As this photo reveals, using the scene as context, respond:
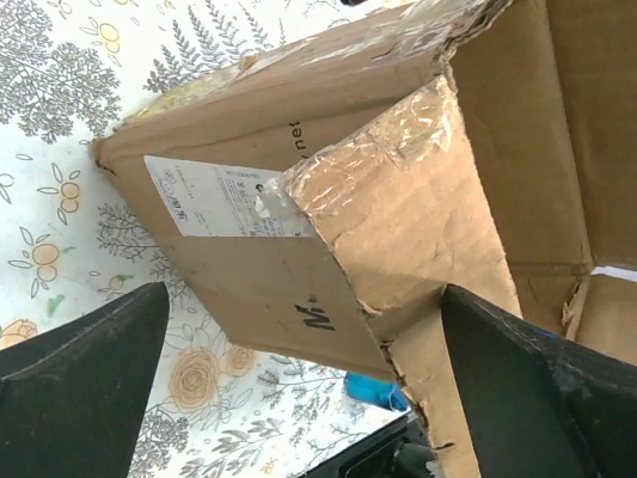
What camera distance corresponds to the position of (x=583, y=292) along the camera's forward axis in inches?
9.75

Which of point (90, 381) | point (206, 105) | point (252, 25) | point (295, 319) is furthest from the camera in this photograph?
point (252, 25)

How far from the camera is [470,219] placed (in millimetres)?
138

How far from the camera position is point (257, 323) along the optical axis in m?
0.272

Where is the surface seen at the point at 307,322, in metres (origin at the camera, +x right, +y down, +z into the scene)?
(-0.005, 0.040, 0.226)

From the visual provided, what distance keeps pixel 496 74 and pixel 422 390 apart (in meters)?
0.143

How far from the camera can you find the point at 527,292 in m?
0.265

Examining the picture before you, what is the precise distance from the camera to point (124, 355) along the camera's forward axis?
0.115 metres

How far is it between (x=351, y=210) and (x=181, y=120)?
10.6 cm

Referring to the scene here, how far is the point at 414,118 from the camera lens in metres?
0.120

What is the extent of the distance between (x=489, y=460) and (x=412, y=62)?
0.331 feet

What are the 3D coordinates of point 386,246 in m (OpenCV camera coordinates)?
(0.018, 0.002, 0.128)

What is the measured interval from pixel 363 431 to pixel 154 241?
30.2cm

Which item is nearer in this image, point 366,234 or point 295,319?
point 366,234

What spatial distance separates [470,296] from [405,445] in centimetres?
43.9

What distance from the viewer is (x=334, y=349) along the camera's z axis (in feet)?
0.744

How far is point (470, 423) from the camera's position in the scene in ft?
0.415

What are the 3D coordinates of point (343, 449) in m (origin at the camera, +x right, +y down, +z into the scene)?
(0.024, 0.201, 0.445)

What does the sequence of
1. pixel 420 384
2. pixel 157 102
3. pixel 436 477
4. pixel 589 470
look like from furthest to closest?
1. pixel 436 477
2. pixel 157 102
3. pixel 420 384
4. pixel 589 470

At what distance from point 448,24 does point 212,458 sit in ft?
1.018

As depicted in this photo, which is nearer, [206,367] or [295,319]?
[295,319]

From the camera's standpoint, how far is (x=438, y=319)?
148mm
